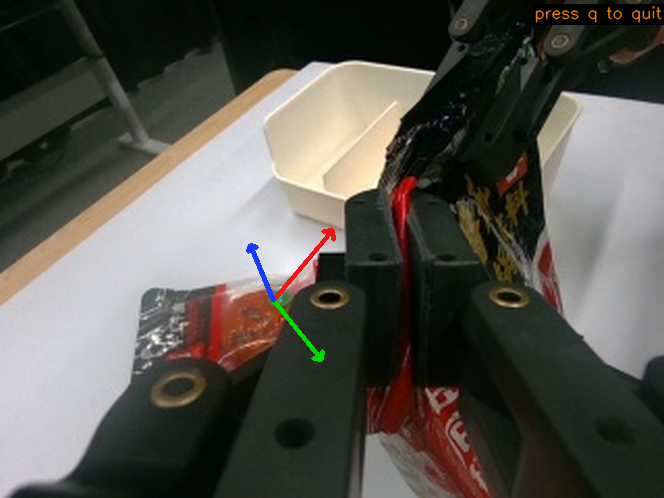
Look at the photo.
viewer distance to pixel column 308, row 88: 16.9 inches
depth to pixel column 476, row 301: 2.9 inches
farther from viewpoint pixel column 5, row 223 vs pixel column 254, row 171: pixel column 5, row 223
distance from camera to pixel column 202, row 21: 100.7 inches
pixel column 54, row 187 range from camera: 73.6 inches
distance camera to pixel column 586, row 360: 2.3 inches
